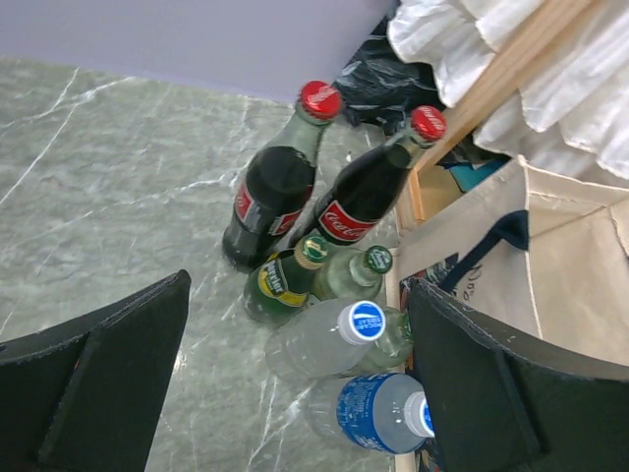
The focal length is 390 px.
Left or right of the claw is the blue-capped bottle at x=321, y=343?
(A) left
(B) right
B

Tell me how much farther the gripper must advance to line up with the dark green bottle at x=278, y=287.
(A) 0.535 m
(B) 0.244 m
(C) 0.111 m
C

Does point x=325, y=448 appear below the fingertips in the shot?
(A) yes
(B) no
A

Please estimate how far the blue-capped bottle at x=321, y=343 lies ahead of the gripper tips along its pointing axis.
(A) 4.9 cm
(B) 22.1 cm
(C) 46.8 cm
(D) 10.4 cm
A

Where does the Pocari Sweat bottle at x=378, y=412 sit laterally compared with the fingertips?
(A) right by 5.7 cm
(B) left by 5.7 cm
A

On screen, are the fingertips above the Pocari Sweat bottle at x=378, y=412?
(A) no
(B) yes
B

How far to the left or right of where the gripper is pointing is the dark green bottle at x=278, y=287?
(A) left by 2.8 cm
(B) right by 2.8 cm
A

